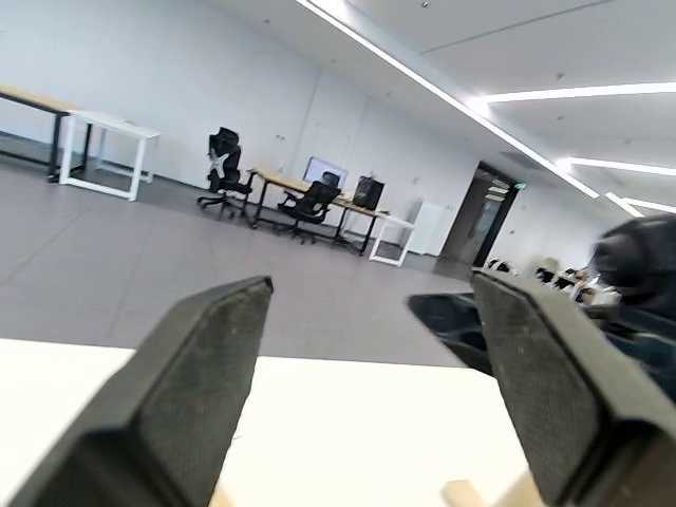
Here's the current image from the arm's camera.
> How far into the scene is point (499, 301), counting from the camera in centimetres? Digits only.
8.0
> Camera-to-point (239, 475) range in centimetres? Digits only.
30.8
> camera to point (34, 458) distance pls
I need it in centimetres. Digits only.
25.4
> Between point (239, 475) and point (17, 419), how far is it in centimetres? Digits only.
19.7
